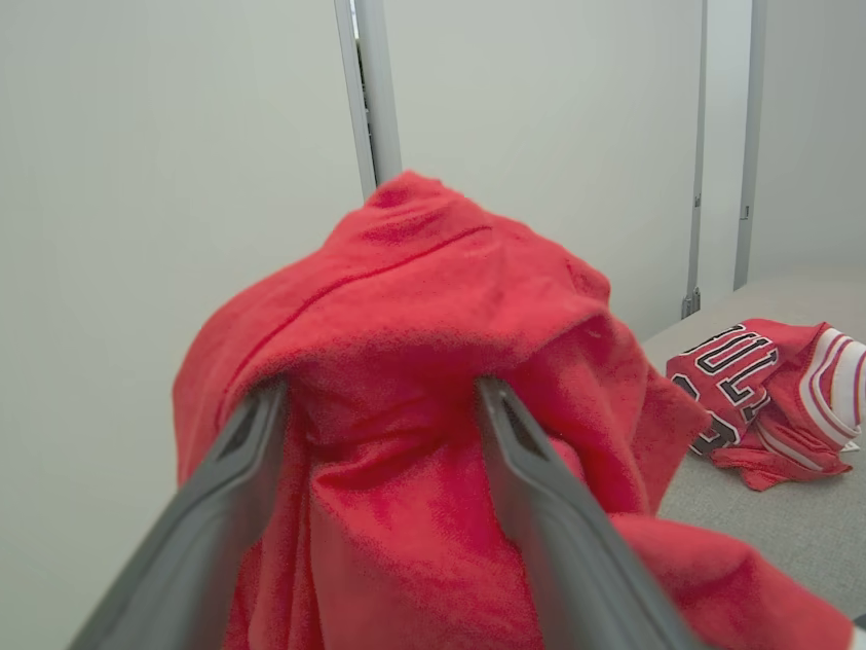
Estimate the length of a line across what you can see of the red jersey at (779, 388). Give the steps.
Actual span ≈ 14.8 cm
Endpoints: (765, 320), (798, 480)
Span in the image = √((798 - 765)² + (480 - 320)²) = 163 px
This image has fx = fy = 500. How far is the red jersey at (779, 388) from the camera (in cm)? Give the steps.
Distance from the camera = focal length · actual span / span in the image = 500 · 14.8 / 163 = 45.4 cm
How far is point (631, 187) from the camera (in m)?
1.164
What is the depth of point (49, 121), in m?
0.474
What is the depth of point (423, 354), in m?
0.102
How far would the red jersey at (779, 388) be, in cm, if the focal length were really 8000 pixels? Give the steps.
Distance from the camera = focal length · actual span / span in the image = 8000 · 14.8 / 163 = 726.4 cm
